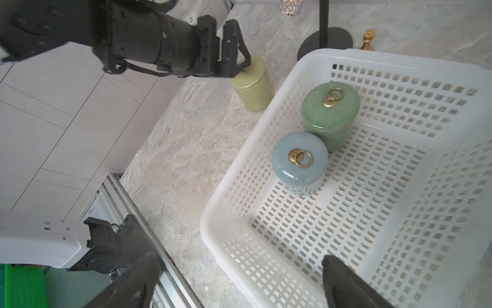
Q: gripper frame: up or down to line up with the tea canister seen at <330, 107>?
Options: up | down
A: up
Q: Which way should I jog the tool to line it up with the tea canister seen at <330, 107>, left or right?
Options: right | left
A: right
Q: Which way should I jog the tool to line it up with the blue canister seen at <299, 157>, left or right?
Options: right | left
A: right
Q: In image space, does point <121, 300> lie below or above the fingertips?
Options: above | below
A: below
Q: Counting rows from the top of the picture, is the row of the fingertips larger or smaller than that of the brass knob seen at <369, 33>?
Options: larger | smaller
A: larger
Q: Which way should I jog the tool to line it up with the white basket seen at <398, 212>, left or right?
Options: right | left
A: right
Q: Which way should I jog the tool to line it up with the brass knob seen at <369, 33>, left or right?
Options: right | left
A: right
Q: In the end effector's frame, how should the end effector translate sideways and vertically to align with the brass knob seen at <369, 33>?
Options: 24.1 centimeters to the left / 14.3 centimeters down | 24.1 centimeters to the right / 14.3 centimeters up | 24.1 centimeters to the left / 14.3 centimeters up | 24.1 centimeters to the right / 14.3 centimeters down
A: 24.1 centimeters to the right / 14.3 centimeters up
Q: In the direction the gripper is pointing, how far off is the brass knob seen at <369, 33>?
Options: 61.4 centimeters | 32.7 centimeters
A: 32.7 centimeters
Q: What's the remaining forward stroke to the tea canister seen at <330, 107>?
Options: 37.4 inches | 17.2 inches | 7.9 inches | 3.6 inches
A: 7.9 inches
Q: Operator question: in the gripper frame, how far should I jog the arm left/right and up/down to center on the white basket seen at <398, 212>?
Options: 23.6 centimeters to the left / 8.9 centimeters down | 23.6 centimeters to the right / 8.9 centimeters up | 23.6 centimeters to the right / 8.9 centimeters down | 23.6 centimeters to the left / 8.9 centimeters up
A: 23.6 centimeters to the right / 8.9 centimeters down
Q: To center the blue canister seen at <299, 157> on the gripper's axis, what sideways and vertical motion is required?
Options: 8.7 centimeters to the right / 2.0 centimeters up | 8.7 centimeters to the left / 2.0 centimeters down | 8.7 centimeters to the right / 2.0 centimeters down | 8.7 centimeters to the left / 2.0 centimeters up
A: 8.7 centimeters to the right / 2.0 centimeters down
